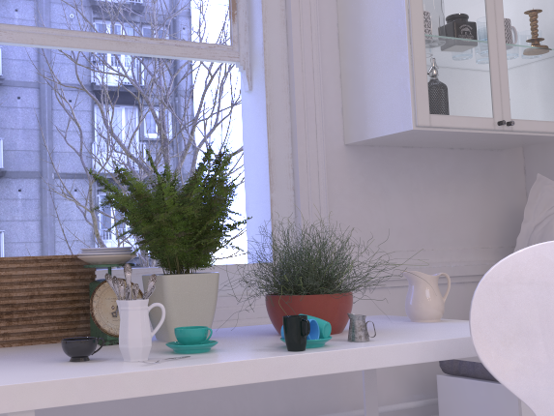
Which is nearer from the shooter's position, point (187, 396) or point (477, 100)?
point (187, 396)

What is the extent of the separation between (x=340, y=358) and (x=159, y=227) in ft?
1.92

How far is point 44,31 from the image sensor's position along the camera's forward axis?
279cm

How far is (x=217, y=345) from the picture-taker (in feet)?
6.87

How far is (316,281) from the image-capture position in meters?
2.36

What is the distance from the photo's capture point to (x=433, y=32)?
299 cm

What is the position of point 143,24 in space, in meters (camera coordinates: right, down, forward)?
(-0.47, -0.65, 3.00)

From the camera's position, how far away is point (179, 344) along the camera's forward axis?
201 centimetres

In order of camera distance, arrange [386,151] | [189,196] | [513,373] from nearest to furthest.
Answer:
[513,373] → [189,196] → [386,151]

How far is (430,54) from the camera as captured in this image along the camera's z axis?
297 centimetres

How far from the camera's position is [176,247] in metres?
2.19

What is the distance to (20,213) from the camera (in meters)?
5.89

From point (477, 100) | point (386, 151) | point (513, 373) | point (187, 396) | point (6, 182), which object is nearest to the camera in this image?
point (513, 373)

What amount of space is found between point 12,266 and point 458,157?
6.48ft

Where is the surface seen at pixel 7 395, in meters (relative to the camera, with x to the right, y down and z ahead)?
(-0.49, 0.34, 1.53)

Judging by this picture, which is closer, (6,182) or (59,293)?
(59,293)

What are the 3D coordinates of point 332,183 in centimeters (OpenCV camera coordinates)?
(20, -9, 320)

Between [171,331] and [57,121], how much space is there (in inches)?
165

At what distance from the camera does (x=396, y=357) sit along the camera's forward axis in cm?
201

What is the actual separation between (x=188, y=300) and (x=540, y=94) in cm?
172

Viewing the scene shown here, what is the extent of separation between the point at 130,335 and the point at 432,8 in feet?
5.72

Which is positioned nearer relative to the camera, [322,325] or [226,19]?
[322,325]

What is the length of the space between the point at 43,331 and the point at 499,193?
82.9 inches
